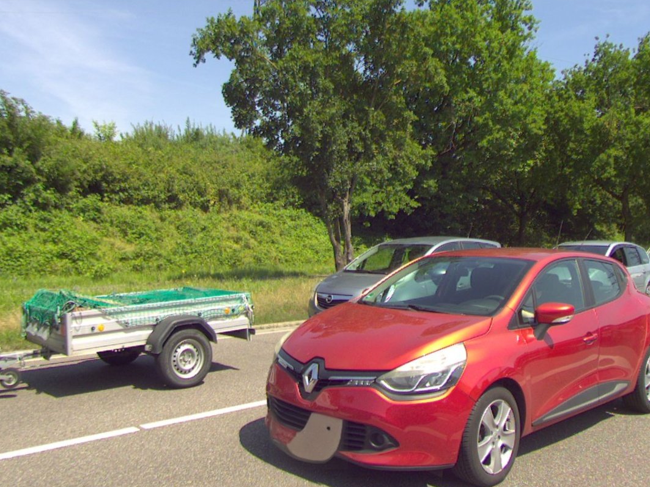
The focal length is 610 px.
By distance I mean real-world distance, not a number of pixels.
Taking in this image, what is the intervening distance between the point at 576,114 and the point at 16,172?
2222cm

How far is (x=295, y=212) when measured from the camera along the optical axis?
2804 centimetres

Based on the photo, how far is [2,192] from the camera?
18.9m

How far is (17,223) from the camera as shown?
1800 centimetres

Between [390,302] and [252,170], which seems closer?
[390,302]

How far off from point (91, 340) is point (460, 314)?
360 centimetres

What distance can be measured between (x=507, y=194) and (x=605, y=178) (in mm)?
10658

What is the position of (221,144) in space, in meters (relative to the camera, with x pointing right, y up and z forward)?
(-5.42, 4.92, 31.21)

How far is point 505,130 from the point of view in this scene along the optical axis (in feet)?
86.5

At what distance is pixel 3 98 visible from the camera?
1828 centimetres

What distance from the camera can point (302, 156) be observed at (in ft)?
47.2

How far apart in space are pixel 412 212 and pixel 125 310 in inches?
1025

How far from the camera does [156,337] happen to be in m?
6.12

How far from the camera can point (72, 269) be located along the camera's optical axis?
55.3 feet

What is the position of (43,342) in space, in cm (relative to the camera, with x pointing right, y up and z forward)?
(-292, -99, 616)

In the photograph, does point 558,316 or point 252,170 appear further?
point 252,170

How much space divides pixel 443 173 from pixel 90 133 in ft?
56.1

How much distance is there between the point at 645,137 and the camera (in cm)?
2572

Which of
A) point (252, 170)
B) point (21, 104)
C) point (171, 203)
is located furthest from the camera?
point (252, 170)

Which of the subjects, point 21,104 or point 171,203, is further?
point 171,203

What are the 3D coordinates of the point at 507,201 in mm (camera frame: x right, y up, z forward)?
(11482, 2538, 38920)

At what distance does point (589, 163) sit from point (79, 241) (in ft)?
67.6

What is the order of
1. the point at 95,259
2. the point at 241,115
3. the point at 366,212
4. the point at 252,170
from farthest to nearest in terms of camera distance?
the point at 252,170, the point at 366,212, the point at 95,259, the point at 241,115
